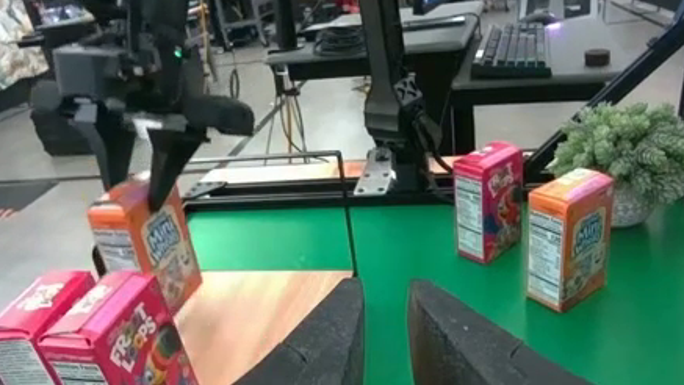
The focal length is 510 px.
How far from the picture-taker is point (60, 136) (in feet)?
13.76

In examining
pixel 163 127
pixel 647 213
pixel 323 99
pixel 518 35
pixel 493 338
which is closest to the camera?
pixel 493 338

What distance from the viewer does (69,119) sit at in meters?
0.44

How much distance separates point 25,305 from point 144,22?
0.23 meters

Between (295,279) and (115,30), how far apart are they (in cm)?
28.8

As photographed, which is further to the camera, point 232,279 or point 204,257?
point 204,257

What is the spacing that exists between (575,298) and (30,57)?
6606 millimetres

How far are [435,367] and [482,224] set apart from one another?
0.50m

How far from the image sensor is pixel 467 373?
0.07 metres

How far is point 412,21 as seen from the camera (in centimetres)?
130.5

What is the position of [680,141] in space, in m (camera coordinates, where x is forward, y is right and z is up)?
(0.555, 0.371, 0.055)

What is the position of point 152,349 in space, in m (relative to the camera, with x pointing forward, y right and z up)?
(0.343, -0.130, -0.108)

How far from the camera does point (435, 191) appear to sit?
74.0cm

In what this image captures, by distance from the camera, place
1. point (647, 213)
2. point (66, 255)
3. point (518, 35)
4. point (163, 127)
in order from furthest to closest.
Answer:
point (66, 255) > point (518, 35) > point (647, 213) > point (163, 127)

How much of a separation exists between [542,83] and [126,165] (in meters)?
0.85

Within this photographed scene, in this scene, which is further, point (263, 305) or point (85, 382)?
point (263, 305)

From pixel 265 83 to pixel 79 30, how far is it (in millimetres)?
1711

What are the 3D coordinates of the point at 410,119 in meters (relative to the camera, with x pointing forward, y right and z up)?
(0.694, 0.093, 0.098)

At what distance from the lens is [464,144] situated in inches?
60.91

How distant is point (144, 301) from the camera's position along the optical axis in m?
0.34

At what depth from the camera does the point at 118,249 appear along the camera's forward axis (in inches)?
16.49

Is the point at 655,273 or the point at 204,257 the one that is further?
the point at 204,257

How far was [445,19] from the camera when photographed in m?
1.28
